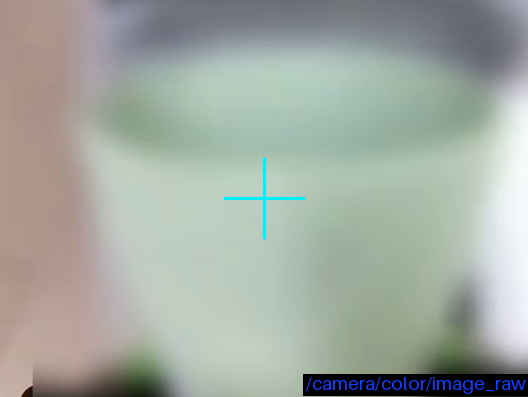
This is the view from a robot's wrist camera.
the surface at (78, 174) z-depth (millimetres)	277
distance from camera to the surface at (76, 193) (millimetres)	278
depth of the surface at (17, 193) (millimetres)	290
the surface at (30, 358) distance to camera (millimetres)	296
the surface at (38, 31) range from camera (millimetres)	282
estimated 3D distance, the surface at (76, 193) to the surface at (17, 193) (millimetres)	54
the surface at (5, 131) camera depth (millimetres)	291
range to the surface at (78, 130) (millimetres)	276
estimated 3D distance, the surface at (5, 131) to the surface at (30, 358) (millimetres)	168
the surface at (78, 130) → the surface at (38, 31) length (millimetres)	85
